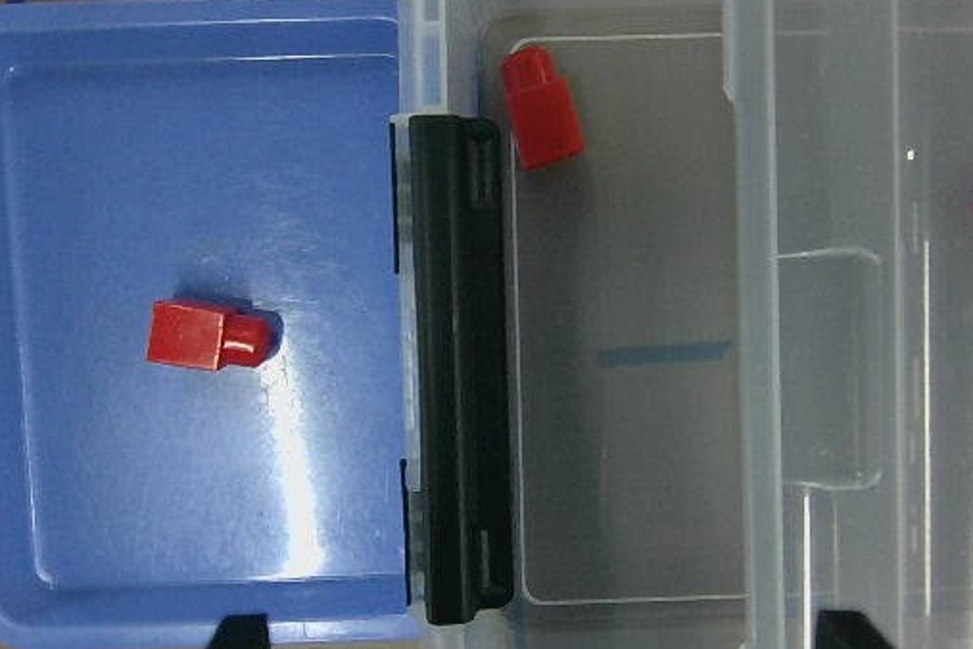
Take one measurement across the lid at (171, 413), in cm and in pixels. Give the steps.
Real size ≈ 33.4 cm
Endpoints: (159, 0), (179, 644)
Size in the image = √((179 − 159)² + (644 − 0)²) = 644 px
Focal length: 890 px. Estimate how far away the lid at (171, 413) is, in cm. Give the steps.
Depth = focal length × real size ÷ size in the image = 890 × 33.4 ÷ 644 = 46.2 cm
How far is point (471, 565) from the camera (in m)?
0.316
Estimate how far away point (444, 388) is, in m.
0.312
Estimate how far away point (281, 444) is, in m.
0.485
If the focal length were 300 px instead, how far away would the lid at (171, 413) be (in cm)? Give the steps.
Depth = focal length × real size ÷ size in the image = 300 × 33.4 ÷ 644 = 15.6 cm
